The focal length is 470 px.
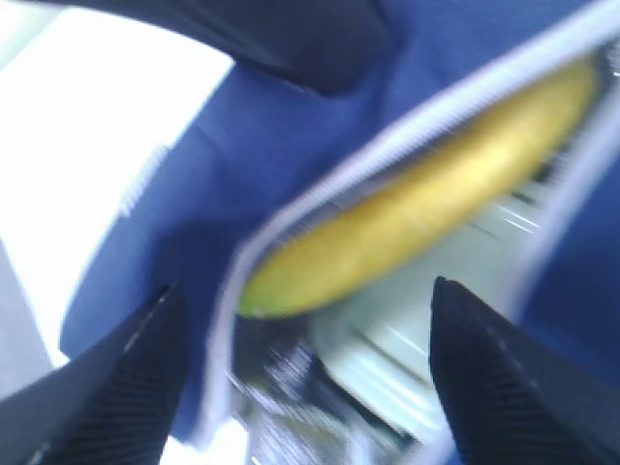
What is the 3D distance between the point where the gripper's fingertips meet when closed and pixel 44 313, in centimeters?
39.7

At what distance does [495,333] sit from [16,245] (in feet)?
1.608

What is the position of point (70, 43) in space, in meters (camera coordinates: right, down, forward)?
(-0.252, -0.179, 0.499)

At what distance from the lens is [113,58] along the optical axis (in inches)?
18.49

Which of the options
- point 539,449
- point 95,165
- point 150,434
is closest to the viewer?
point 539,449

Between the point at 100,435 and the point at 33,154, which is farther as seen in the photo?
the point at 33,154

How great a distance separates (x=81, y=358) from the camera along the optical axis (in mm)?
84

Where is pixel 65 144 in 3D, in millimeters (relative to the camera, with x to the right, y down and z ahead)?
(-241, -68, 467)

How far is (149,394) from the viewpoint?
3.72 inches

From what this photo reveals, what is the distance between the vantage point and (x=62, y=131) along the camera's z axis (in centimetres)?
47.4

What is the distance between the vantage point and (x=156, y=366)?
9.8cm

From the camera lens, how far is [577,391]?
72mm

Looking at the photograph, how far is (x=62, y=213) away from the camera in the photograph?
44.9 cm

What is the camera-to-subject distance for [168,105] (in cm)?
43.1

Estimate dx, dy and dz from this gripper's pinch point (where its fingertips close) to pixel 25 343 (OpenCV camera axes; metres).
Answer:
(-0.258, 0.091, 0.312)

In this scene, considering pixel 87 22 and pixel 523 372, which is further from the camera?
pixel 87 22

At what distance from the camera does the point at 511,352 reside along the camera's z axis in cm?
8.5

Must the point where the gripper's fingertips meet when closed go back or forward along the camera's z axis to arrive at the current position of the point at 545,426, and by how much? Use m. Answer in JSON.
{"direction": "back", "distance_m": 0.053}

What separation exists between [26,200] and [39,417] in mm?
475

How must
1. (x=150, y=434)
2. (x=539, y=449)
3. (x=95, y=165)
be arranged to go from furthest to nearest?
(x=95, y=165)
(x=150, y=434)
(x=539, y=449)

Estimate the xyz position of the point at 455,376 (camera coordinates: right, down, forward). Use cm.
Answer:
(3.1, 3.5, 10.3)

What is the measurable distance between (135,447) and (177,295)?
33mm

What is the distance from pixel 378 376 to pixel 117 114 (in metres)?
0.344

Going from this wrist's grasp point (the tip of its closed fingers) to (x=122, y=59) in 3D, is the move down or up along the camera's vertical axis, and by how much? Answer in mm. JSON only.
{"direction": "up", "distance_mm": 176}

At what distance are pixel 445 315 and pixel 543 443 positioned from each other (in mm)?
42

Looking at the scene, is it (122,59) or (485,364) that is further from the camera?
(122,59)
